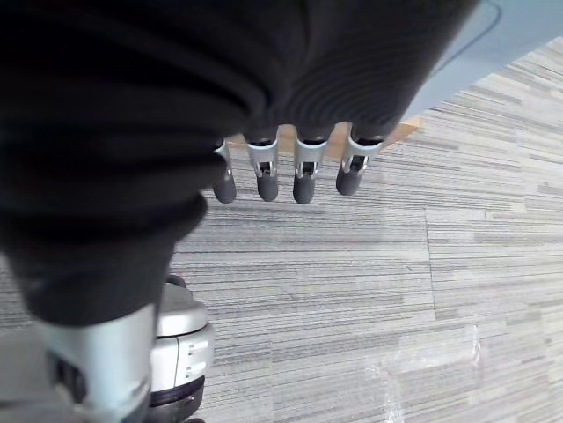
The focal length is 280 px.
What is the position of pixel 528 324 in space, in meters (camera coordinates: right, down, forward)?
(0.800, 0.304, 0.851)

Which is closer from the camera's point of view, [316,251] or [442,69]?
[442,69]

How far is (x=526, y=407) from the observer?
0.812 meters

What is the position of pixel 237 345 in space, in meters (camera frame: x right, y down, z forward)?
(-0.060, 0.240, 0.561)

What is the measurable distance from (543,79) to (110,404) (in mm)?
1572

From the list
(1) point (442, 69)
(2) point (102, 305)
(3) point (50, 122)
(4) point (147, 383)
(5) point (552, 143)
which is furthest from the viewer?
(5) point (552, 143)

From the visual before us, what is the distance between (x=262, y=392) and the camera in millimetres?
567

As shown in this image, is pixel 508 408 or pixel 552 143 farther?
pixel 552 143

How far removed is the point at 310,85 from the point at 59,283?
2.93 inches

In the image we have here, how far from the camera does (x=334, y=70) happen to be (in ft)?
0.217

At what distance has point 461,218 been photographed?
0.814 m

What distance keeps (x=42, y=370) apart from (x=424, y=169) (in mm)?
884

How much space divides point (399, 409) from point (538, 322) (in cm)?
59.2

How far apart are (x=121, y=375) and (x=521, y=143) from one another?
1.288 m

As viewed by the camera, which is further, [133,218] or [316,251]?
[316,251]

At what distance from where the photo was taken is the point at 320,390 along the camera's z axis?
1.999 feet

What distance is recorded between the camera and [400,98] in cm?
8.2

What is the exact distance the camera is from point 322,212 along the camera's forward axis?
0.666 metres

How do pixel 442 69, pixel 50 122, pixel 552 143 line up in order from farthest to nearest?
pixel 552 143 → pixel 442 69 → pixel 50 122

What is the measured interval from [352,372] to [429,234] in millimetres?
419

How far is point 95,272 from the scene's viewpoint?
6.1cm

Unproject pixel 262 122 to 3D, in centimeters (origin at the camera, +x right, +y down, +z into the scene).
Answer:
(-0.2, -2.9, 7.9)

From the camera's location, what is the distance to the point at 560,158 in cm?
101.1
